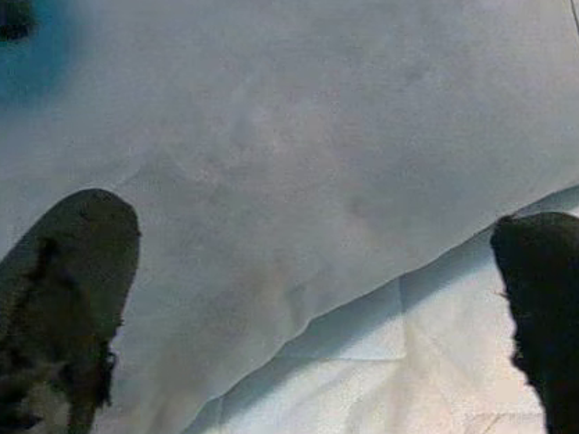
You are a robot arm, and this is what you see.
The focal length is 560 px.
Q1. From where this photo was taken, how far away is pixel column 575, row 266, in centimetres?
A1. 8.2 centimetres.

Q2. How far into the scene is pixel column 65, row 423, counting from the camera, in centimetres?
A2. 7.1 centimetres.

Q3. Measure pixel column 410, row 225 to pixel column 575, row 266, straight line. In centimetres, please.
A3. 16.7 centimetres.

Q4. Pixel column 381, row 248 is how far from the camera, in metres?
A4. 0.245 metres.

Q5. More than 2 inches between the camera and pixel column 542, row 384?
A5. Yes.

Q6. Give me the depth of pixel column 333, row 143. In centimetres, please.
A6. 21.6 centimetres.

